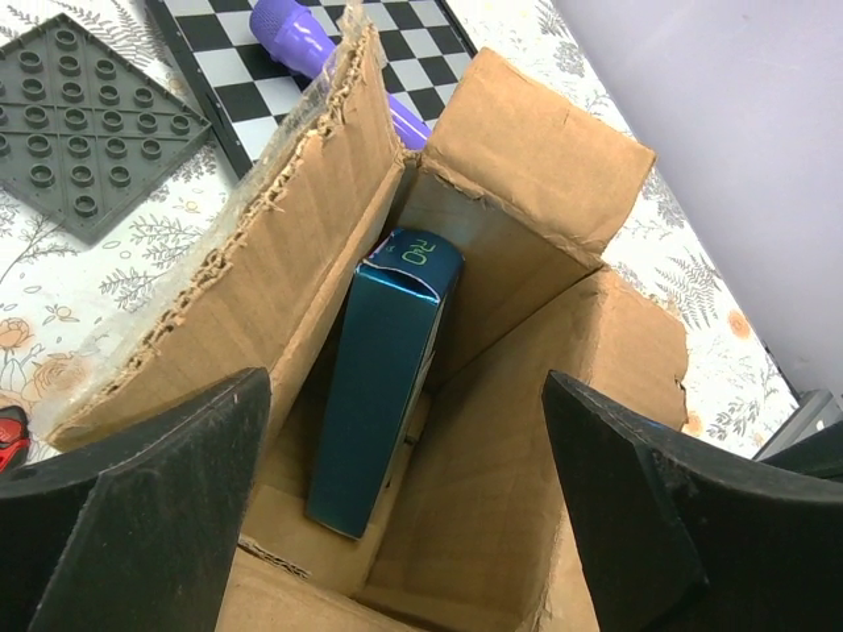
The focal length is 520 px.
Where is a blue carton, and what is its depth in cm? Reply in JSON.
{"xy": [402, 286], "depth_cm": 22.3}
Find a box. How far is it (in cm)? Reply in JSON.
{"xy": [522, 181], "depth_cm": 21.9}
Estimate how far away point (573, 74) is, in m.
0.664
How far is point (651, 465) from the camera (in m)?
0.085
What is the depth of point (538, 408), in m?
0.223
